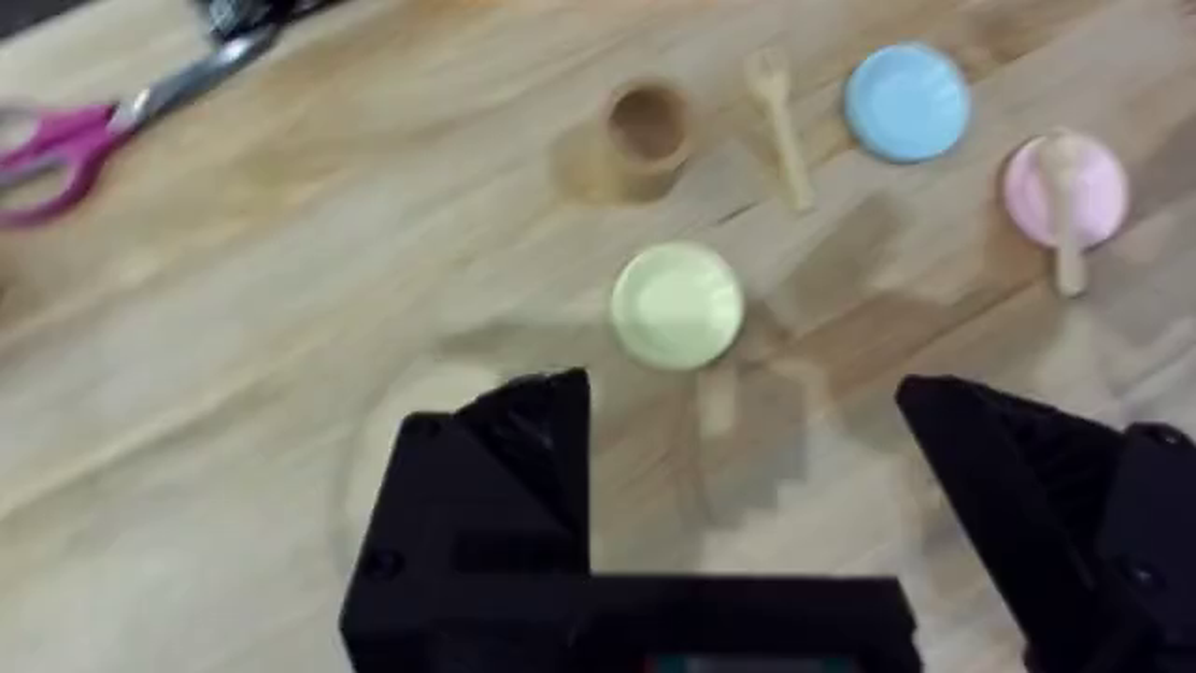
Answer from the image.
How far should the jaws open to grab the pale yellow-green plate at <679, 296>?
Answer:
roughly 8.1 cm
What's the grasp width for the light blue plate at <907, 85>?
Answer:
roughly 7.9 cm
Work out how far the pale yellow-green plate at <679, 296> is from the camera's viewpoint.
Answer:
roughly 42.7 cm
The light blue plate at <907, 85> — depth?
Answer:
roughly 45.0 cm
